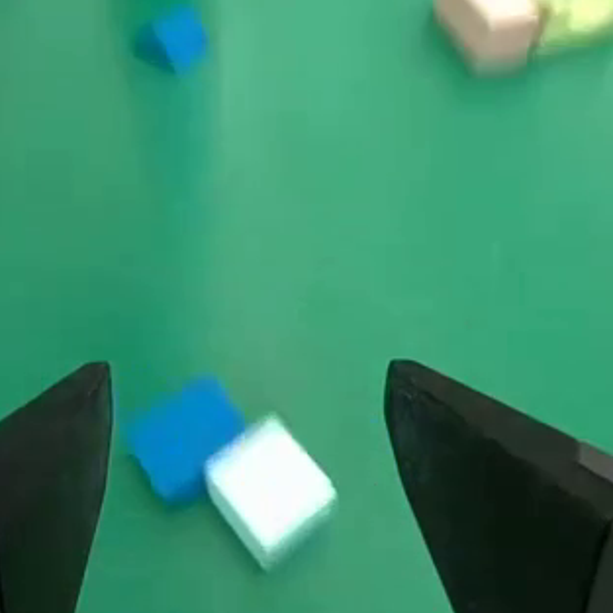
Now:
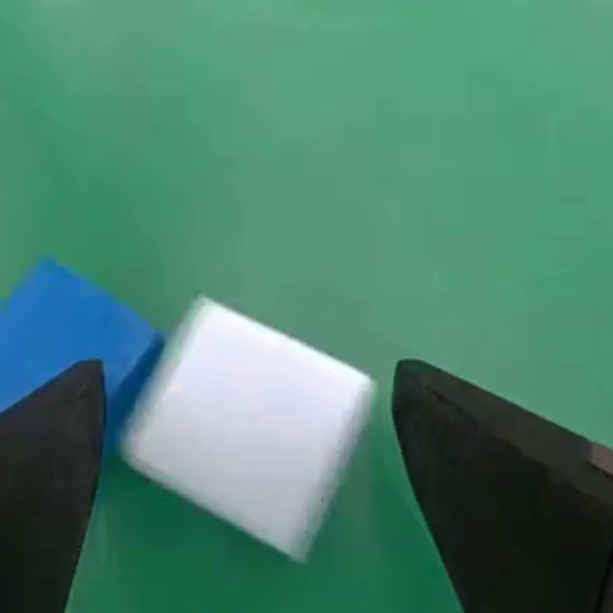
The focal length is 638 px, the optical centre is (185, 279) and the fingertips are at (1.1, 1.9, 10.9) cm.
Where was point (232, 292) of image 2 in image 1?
[296, 414]
